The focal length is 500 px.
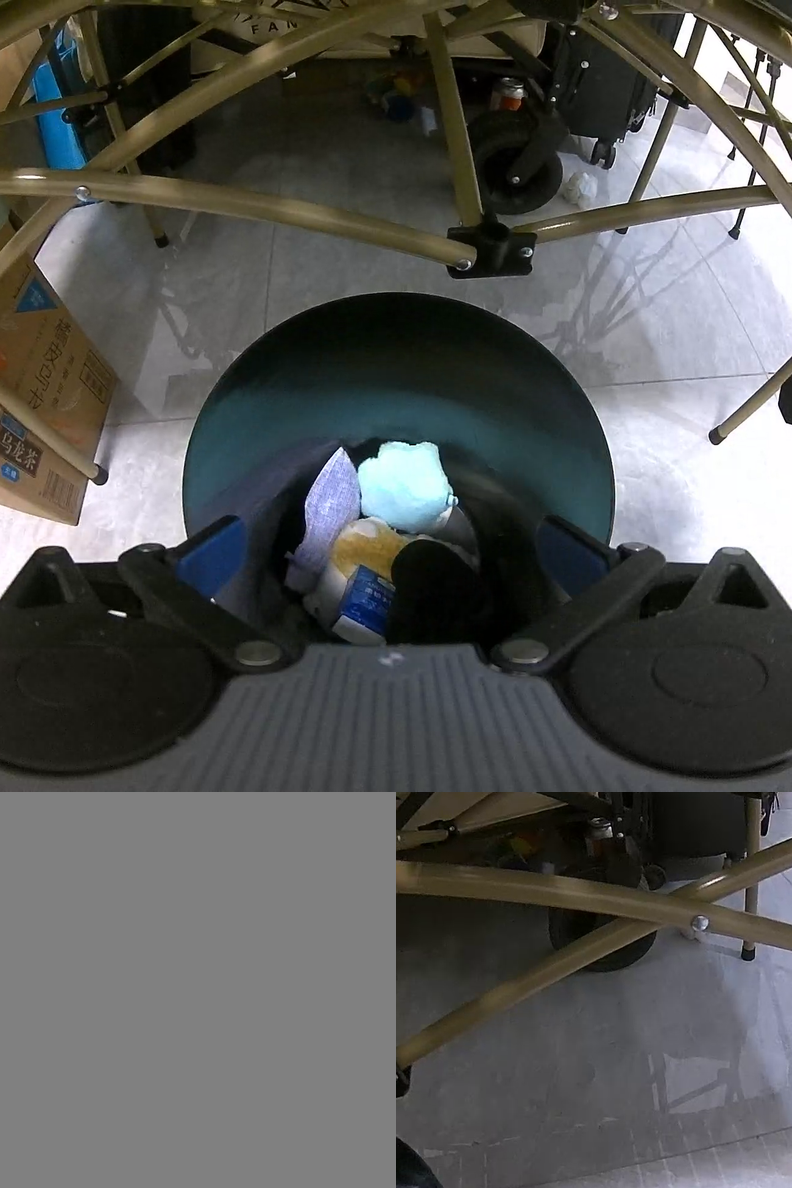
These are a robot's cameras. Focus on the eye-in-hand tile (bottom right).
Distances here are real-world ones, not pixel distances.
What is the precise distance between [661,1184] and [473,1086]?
0.299 meters

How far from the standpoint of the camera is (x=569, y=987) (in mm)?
798

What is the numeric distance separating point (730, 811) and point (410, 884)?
0.782m

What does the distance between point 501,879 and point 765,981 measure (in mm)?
630

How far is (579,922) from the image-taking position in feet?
2.528

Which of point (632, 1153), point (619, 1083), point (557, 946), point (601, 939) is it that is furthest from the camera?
point (557, 946)

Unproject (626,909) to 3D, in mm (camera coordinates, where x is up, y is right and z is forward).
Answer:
(36, 14, 221)

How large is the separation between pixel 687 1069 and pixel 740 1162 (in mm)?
152

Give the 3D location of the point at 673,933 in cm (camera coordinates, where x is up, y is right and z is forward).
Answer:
(10.2, 13.8, 87.3)

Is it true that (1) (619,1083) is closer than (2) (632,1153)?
No

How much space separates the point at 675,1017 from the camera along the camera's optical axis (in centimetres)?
71.9

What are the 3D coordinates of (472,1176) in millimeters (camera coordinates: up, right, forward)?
(-222, -150, 564)

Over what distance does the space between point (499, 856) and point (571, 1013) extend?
54.4 cm

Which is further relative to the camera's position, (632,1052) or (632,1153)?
(632,1052)

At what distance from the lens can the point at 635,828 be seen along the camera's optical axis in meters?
0.687

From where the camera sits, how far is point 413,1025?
793 millimetres

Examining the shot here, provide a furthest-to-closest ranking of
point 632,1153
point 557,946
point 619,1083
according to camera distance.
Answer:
point 557,946, point 619,1083, point 632,1153

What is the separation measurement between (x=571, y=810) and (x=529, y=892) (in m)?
0.587

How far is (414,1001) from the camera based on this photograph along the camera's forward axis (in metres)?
0.836

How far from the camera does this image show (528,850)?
3.732ft

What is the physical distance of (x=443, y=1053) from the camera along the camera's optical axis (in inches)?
28.72

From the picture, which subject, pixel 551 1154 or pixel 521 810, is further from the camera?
pixel 521 810

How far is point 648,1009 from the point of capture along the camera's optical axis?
739 millimetres
